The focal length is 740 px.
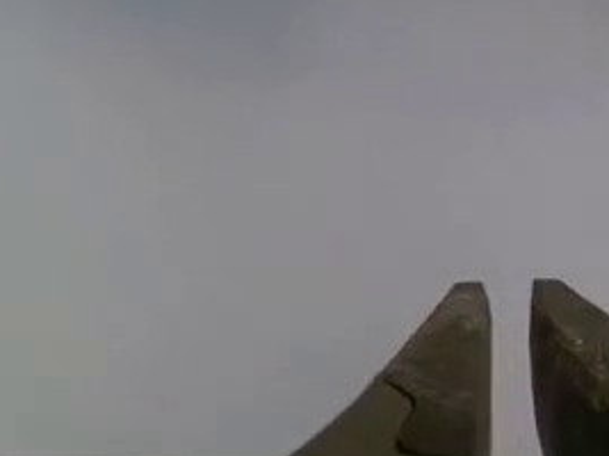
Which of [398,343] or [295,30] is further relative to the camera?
[295,30]

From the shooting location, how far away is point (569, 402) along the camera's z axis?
8.1 cm

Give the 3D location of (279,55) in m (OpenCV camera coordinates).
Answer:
(-0.005, -0.042, 0.183)

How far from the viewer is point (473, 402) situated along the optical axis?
6.9cm

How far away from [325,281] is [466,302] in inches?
2.91

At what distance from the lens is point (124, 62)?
0.18m

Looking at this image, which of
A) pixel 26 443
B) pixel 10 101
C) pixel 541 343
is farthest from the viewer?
pixel 10 101

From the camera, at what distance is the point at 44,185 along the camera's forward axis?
177 mm

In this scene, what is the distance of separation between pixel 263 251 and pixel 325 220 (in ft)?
0.05

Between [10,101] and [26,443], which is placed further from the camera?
[10,101]

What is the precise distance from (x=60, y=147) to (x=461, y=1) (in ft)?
0.34

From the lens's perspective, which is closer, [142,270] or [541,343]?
[541,343]

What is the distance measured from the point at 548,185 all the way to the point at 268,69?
0.07m

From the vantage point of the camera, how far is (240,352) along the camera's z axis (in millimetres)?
164

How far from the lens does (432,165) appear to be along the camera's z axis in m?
0.17

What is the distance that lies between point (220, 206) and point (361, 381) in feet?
0.17

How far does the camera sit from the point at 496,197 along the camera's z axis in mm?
170

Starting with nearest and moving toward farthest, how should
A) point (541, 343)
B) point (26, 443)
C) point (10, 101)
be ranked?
point (541, 343) < point (26, 443) < point (10, 101)

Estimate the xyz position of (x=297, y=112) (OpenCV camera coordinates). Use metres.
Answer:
(-0.001, -0.027, 0.178)

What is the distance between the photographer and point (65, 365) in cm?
16.6

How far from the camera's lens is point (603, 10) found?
0.596 ft

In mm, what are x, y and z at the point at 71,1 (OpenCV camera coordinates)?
(-55, -55, 189)
